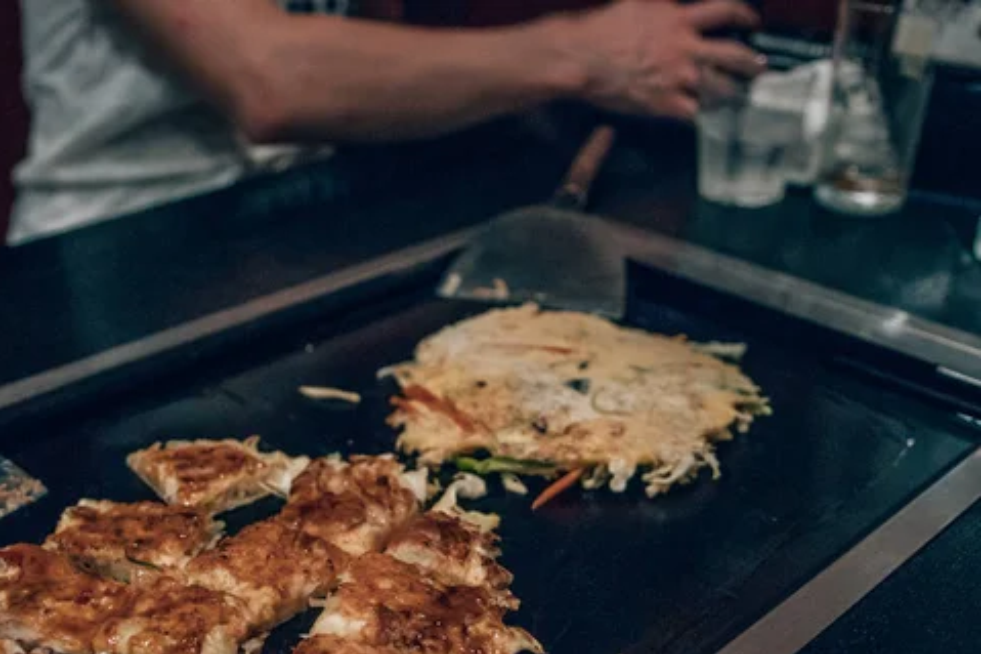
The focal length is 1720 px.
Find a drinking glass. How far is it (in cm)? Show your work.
Position in the image: (742, 144)
Endpoints: (723, 74), (756, 206)
Apparent span = √((756 − 723)² + (206 − 74)²) = 136 px
True span ≈ 8.5 cm
Depth = focal length × true span ÷ apparent span = 1720 × 8.5 ÷ 136 = 107.5 cm
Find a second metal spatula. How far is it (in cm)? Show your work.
Position in the image: (543, 251)
Endpoints: (459, 300), (613, 142)
Apparent span = √((613 − 459)² + (300 − 142)²) = 221 px
True span ≈ 12.6 cm
Depth = focal length × true span ÷ apparent span = 1720 × 12.6 ÷ 221 = 98.1 cm
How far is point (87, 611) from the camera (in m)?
0.759
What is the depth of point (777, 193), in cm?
110.0
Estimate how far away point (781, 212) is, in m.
1.091
